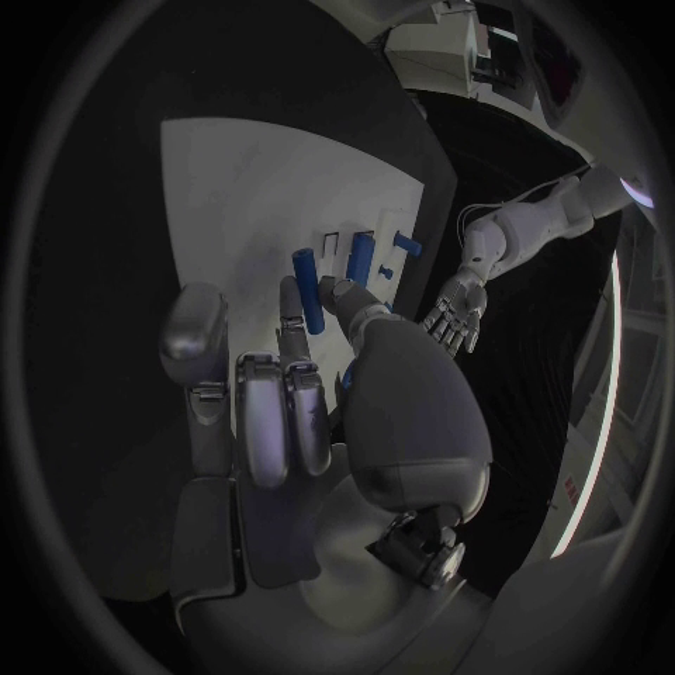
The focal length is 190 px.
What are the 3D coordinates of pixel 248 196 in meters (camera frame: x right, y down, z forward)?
(-0.056, -0.075, 0.105)

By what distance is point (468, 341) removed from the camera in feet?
0.935

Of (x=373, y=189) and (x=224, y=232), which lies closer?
(x=224, y=232)

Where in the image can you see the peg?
(307, 291)

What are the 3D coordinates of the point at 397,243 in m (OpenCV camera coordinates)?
(0.102, -0.119, 0.277)

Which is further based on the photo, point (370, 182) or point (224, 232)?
point (370, 182)

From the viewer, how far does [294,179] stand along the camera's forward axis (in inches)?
4.91

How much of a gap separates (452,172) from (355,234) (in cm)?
52.2

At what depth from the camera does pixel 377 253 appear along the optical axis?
0.257 meters

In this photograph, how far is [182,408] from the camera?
12.7 centimetres

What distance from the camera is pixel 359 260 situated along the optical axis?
0.189 m

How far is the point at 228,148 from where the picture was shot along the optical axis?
3.21 inches

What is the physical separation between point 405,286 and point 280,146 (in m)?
0.410

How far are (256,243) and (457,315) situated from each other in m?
0.377

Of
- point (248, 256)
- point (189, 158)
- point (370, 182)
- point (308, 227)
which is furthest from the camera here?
point (370, 182)

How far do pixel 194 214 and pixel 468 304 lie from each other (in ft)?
1.362

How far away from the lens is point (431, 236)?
1.550 ft

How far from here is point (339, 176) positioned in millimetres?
155
